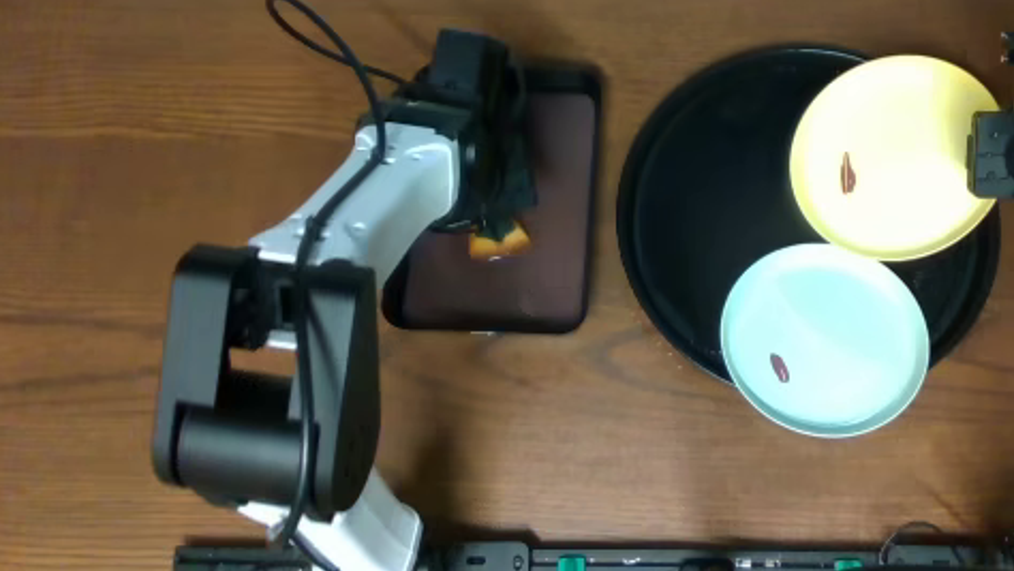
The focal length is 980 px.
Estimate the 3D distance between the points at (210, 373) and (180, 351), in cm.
1.8
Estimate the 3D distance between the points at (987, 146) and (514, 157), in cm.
38.5
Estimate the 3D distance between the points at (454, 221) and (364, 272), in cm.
36.3
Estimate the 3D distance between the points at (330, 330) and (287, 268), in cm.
4.7
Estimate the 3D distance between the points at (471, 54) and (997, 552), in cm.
53.1
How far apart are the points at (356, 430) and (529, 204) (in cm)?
36.9
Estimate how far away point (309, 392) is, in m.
0.463
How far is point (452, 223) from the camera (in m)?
0.837
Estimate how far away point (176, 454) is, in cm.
47.3
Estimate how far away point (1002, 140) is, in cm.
72.3
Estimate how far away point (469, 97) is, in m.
0.725
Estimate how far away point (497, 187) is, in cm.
80.1
